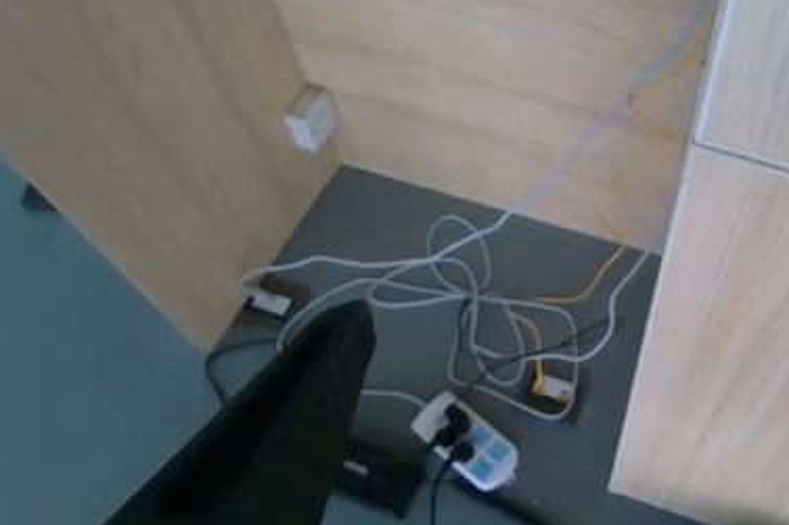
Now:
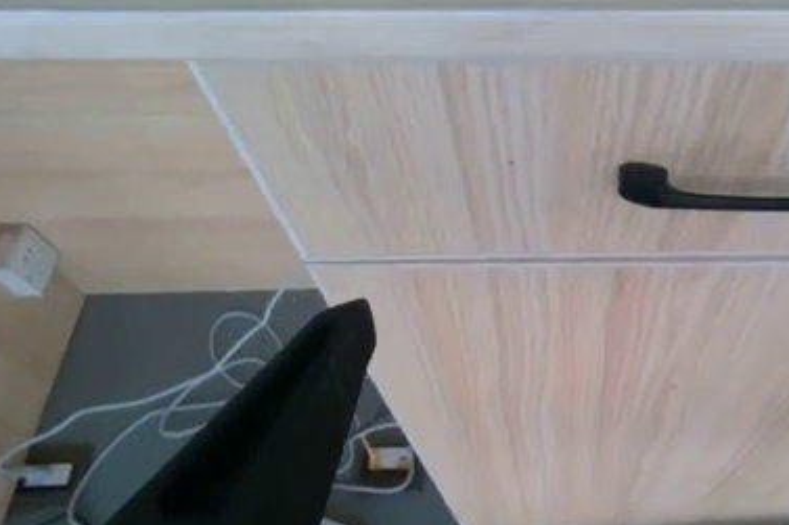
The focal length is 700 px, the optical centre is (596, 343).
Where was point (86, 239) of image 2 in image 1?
[367, 114]
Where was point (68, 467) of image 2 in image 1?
[287, 301]
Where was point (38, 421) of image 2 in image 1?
[277, 255]
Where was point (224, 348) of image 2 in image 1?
[441, 245]
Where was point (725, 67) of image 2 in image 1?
out of view
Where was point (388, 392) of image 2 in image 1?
[660, 301]
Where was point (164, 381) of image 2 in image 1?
[384, 256]
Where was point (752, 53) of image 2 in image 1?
out of view
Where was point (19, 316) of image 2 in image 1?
[294, 163]
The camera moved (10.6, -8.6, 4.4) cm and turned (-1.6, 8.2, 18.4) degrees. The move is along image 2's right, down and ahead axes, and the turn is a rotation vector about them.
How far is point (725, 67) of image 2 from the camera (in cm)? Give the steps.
In image 1: out of view, so can't triangulate
Estimated depth ≈ 25.6 cm
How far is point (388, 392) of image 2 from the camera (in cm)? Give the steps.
In image 1: (660, 301)
Lens distortion: small
Without the rotation = (660, 301) rotated by (1.6, -8.2, -18.4) degrees = (542, 280)
Parallax in x = 542 - 388 = 154 px
Pixels from centre = 542 - 596 = -54 px
Depth = (focal length × move right - pixels from centre × move ahead) / parallax = (700 × 10.6 - (-54) × 4.4) / 154 = (7420 - (-237.6)) / 154 = 7657.6 / 154 = 49.7 cm
